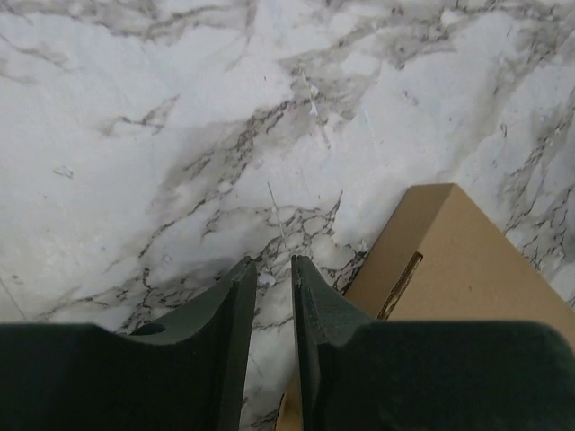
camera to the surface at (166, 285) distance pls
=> approximately 15.0 cm
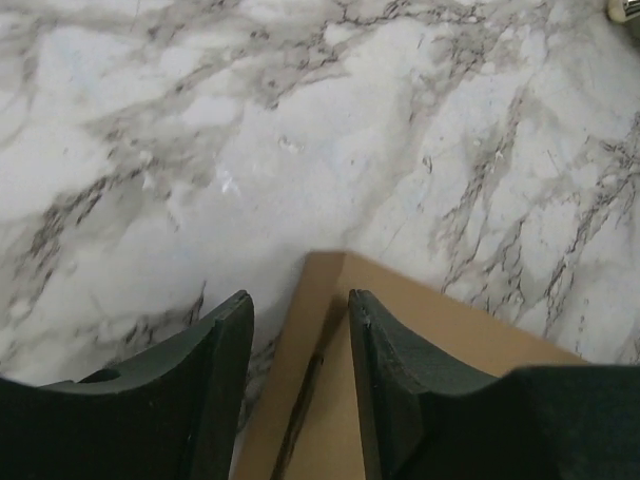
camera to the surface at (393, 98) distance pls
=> approximately 21.1 cm
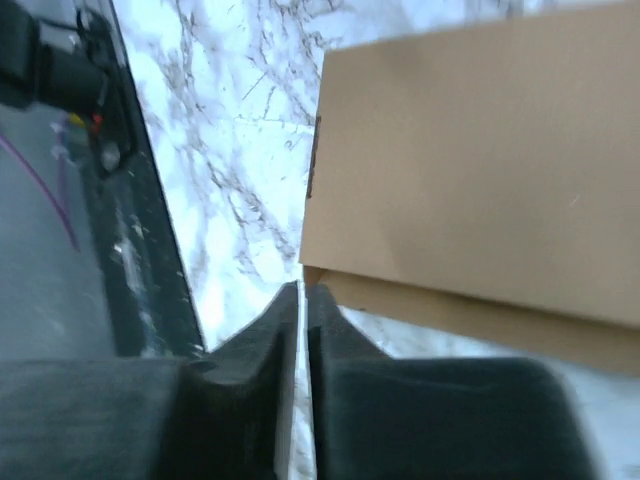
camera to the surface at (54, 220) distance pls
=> approximately 50.0 cm
